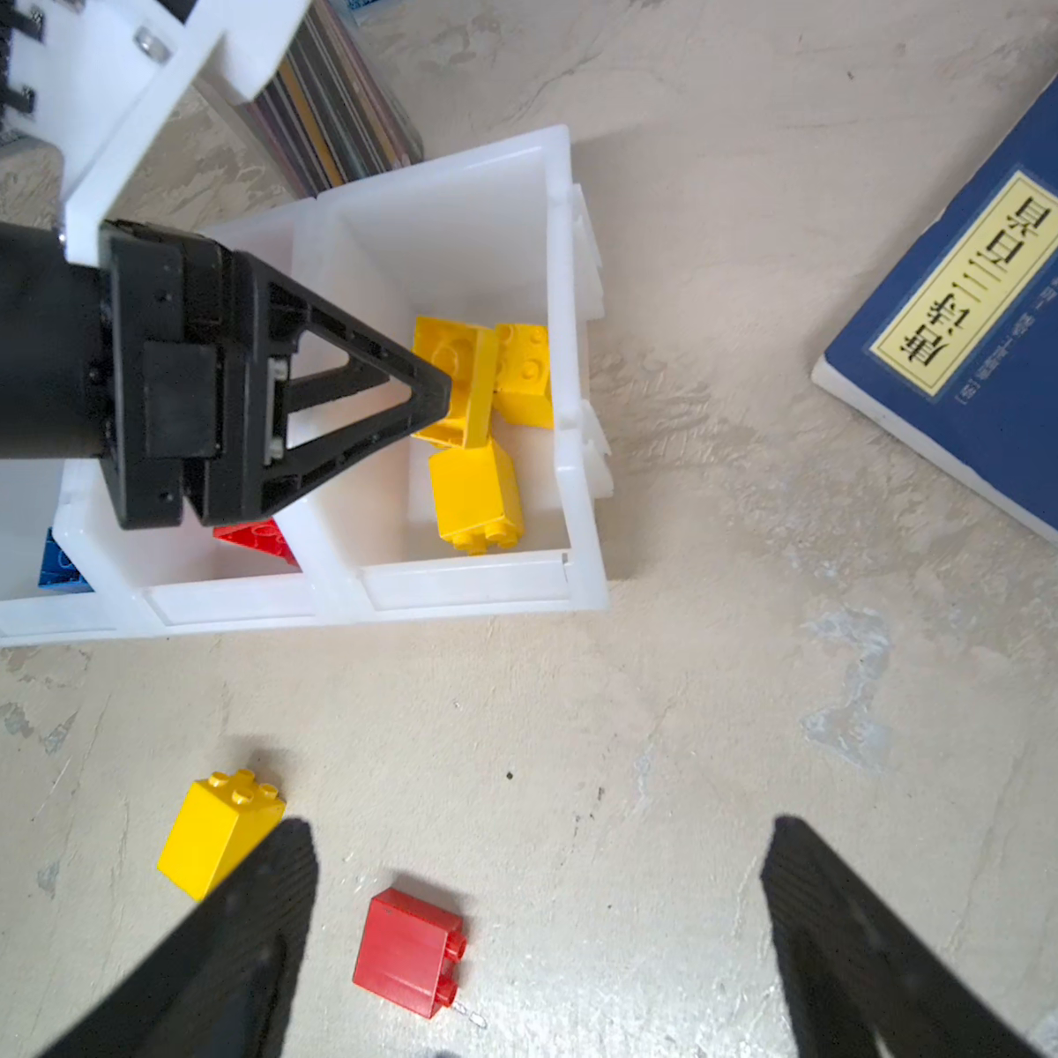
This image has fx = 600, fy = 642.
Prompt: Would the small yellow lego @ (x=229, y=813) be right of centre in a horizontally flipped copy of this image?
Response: yes

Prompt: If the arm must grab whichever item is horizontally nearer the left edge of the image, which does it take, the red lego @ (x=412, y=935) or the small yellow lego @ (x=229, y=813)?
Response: the small yellow lego

